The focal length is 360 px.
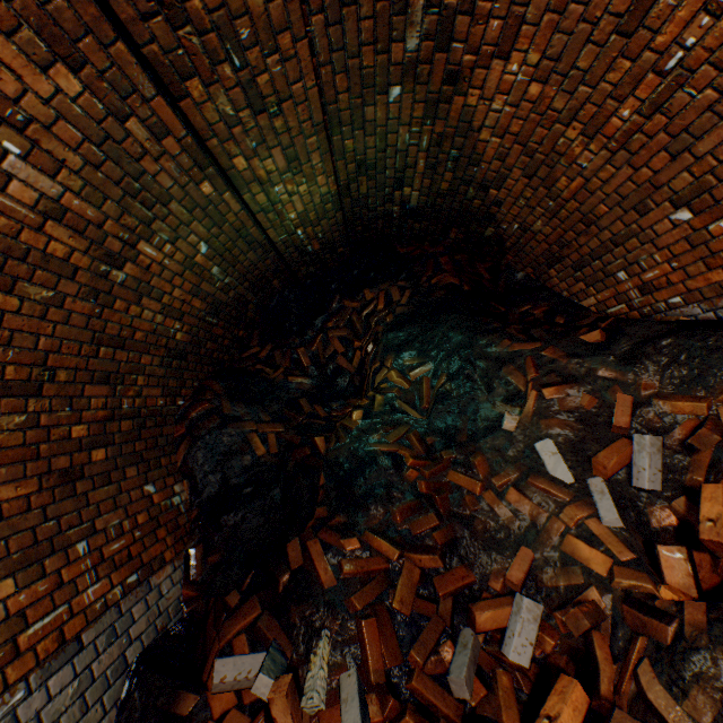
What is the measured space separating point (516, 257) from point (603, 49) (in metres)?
2.39

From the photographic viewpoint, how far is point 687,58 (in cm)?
182

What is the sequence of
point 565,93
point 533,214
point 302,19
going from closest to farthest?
point 302,19
point 565,93
point 533,214

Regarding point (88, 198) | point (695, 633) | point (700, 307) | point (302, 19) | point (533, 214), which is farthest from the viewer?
point (533, 214)

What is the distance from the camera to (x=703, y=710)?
4.66ft

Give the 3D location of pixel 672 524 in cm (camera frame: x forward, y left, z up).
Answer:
(214, -184, -97)

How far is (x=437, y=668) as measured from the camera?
1947 millimetres

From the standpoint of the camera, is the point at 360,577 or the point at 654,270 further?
the point at 654,270

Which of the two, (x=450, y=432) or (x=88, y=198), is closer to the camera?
(x=88, y=198)

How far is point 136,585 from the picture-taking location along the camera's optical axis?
255cm

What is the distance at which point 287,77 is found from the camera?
2.16 metres

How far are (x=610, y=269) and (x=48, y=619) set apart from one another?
4670 millimetres

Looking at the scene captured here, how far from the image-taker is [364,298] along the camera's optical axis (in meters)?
4.83

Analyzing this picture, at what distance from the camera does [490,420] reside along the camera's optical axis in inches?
116

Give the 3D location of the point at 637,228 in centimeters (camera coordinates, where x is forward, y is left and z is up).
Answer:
(276, -211, 101)

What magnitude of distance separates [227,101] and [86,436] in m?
2.38

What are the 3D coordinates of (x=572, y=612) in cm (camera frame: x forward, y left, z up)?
(187, -109, -130)

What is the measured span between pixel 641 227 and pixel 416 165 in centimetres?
192

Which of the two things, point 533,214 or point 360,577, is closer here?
point 360,577

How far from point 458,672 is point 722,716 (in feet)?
3.41

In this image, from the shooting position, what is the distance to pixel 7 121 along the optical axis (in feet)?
5.27

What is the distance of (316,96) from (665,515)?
3411 millimetres

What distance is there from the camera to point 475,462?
2.74 meters
